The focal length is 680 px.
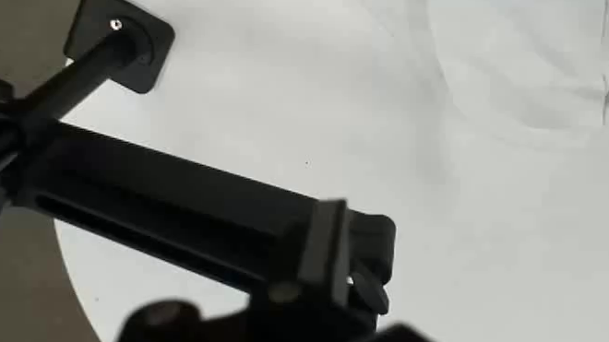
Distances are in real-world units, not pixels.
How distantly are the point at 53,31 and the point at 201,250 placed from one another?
1.166 metres

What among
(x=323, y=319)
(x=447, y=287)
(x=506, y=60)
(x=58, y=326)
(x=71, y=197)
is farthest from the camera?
(x=58, y=326)

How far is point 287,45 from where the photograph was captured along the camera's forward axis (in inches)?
24.66

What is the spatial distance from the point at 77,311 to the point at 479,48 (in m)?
1.658

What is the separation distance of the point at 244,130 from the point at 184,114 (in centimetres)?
6.1

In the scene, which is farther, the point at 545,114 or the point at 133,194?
the point at 545,114

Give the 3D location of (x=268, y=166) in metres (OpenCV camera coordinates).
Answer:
(-0.035, -0.005, 0.696)

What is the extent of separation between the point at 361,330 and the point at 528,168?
1.865ft

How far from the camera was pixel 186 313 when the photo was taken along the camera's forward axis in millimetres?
114

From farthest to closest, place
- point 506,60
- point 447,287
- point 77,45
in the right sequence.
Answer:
point 447,287 > point 77,45 > point 506,60

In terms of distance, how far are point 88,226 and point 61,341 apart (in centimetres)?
176.4

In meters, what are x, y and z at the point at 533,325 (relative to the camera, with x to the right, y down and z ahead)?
(0.254, 0.173, 0.731)

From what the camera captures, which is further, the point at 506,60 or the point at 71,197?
the point at 506,60

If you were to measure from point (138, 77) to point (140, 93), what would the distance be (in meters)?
0.019

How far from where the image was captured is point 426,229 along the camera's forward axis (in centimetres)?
69.6

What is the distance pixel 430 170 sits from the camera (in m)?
0.660

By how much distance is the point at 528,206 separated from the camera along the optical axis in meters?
0.657

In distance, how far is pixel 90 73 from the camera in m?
0.581

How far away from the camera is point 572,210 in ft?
2.128

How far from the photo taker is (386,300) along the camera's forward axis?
438mm

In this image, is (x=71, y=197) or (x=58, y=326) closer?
(x=71, y=197)

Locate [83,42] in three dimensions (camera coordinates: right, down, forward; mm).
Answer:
(-198, -118, 650)

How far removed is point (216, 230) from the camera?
0.442m
